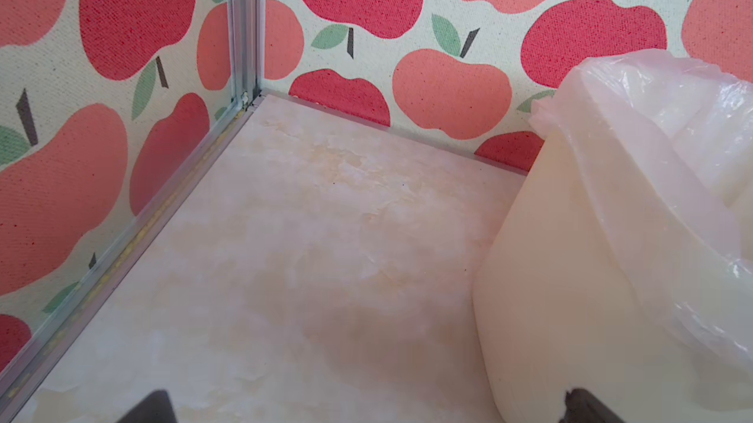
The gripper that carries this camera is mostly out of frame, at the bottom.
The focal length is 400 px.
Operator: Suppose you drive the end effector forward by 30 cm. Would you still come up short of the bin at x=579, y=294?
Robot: no
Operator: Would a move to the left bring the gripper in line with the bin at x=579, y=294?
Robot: no
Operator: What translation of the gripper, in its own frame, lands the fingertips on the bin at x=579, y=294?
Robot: right by 13.8 cm, down by 9.3 cm and forward by 14.0 cm
